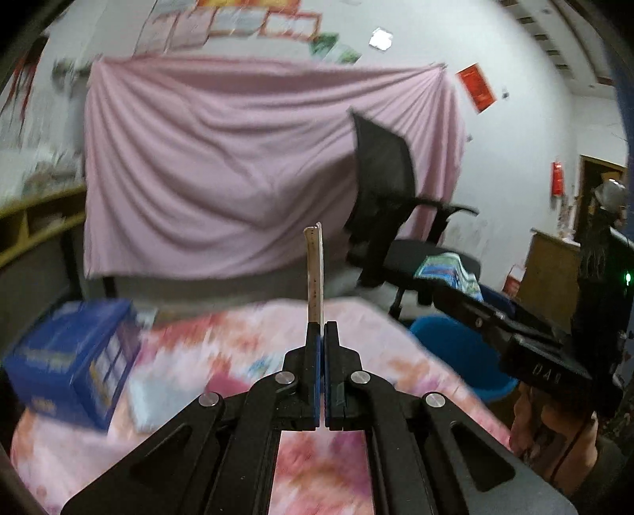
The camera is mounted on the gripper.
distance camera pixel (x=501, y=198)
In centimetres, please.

Around 144.9 cm

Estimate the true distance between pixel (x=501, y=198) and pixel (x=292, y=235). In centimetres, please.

Around 164.2 cm

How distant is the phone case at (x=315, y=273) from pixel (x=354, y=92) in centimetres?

Around 116.9 cm

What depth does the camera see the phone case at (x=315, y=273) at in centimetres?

Around 12.1 cm

